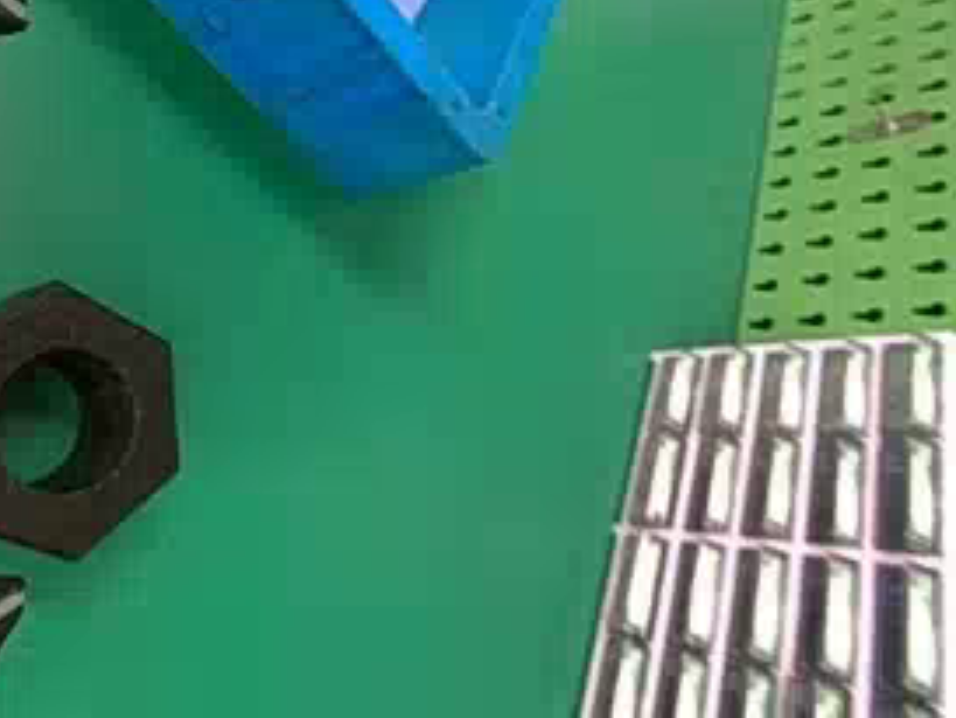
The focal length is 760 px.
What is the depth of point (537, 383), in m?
0.546
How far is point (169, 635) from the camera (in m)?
0.329
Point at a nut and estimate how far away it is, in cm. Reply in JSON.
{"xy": [131, 457], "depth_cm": 27.6}
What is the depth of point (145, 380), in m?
0.284
